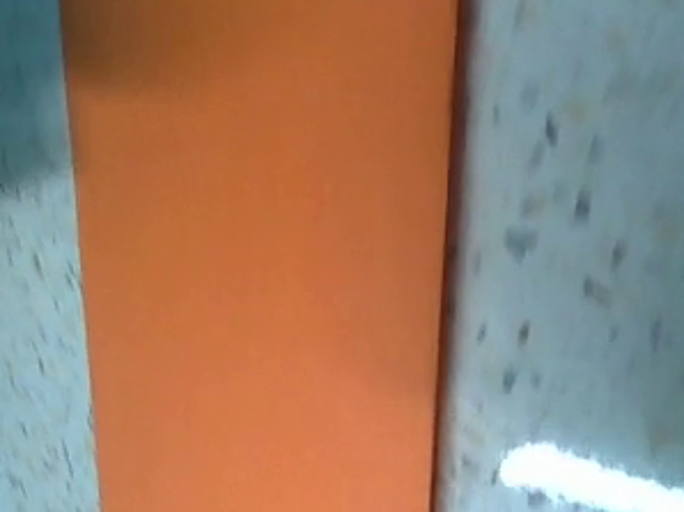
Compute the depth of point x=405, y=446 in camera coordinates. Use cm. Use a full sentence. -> From the viewpoint of this photo, point x=405, y=446 is 13.3 cm away.
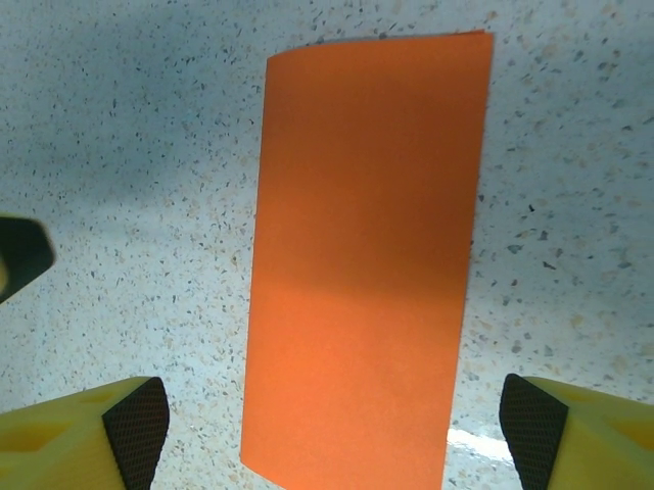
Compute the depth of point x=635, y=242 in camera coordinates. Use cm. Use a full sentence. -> From the viewpoint of this photo, point x=635, y=242 is 12.2 cm away.
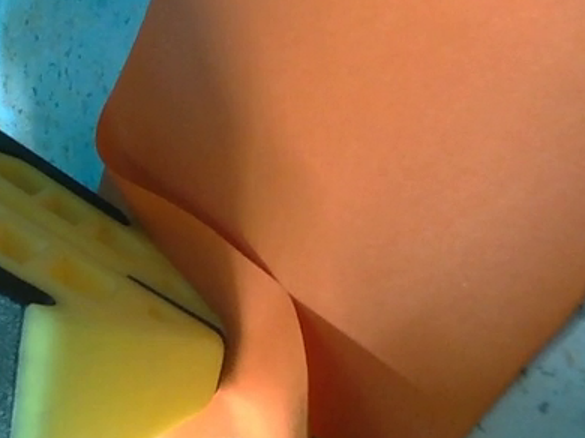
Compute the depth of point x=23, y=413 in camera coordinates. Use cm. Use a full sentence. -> From the viewpoint of this photo, point x=23, y=413 is 7.9 cm away.
